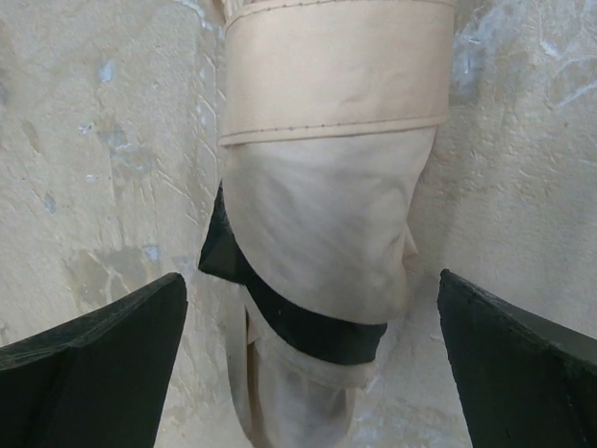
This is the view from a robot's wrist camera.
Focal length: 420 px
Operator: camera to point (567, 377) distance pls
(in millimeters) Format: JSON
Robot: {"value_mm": 71}
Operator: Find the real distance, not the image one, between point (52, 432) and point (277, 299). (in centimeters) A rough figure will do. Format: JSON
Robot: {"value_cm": 5}
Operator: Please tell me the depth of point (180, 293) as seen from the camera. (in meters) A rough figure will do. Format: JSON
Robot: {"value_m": 0.14}
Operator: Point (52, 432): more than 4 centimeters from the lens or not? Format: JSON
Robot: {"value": true}
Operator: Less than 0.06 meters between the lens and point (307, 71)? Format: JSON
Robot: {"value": false}
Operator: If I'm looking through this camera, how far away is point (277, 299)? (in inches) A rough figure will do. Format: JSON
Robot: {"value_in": 4}
